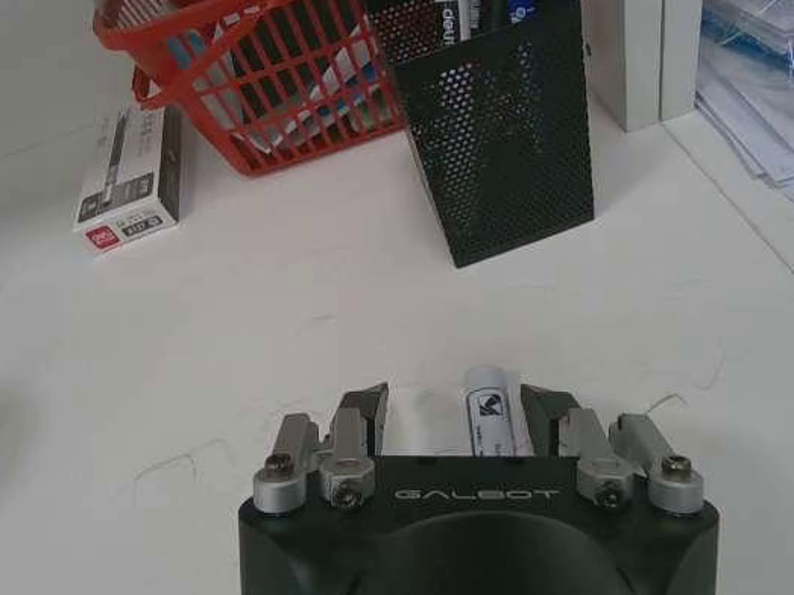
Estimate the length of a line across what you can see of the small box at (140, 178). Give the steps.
True size ≈ 6.5 cm
Edges: (86, 175), (182, 181)
Size in the image = √((182 - 86)² + (181 - 175)²) = 96 px
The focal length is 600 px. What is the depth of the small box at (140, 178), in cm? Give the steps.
Depth = focal length × true size / size in the image = 600 × 6.5 / 96 = 40.6 cm
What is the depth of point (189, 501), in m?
0.24
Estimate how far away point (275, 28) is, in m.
0.30
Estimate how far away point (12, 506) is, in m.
0.26
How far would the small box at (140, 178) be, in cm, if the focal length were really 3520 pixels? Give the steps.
Depth = focal length × true size / size in the image = 3520 × 6.5 / 96 = 238.3 cm
